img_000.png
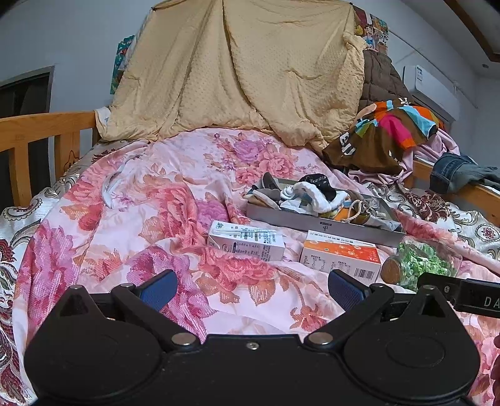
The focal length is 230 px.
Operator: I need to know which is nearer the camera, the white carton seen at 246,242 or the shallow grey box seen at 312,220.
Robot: white carton
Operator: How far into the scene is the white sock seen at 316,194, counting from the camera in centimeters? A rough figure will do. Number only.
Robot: 44
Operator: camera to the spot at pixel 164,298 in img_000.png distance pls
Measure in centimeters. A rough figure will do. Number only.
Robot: 12
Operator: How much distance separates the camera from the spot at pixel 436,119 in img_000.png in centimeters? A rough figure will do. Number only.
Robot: 73
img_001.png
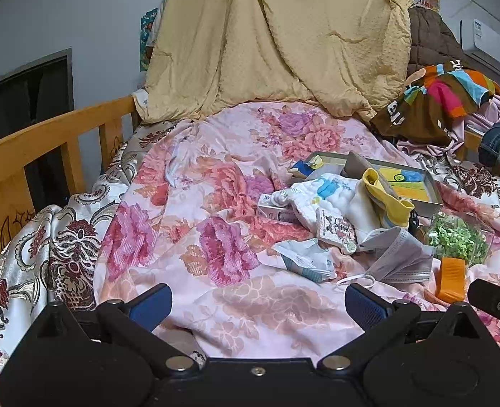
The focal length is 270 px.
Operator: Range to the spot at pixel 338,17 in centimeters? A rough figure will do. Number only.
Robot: 106
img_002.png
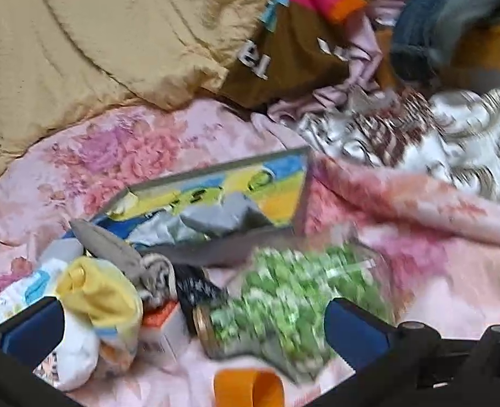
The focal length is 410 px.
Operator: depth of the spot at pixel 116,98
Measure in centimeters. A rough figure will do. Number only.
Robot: 94
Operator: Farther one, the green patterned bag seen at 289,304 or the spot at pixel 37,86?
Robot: spot at pixel 37,86
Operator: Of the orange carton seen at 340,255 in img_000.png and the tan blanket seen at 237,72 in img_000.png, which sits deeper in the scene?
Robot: tan blanket
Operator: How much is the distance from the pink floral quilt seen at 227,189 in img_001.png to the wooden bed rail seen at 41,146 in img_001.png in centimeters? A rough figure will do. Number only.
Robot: 35
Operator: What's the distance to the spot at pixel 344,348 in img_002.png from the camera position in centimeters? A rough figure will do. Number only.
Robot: 11
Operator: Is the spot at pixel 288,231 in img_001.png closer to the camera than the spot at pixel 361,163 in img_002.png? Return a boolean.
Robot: True
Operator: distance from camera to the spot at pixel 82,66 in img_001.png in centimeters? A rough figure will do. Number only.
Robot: 122
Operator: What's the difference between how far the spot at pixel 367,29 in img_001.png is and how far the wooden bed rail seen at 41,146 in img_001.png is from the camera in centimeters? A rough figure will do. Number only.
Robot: 63
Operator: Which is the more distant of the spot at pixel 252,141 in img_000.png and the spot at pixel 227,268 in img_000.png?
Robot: spot at pixel 252,141 in img_000.png
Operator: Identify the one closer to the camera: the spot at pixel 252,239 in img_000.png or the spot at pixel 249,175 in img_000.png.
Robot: spot at pixel 252,239 in img_000.png
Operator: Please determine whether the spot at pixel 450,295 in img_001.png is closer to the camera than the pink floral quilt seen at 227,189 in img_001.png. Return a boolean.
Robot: True
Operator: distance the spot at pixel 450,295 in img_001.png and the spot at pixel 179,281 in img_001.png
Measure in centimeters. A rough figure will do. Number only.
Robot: 35
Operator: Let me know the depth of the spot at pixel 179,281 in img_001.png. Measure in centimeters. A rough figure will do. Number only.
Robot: 27
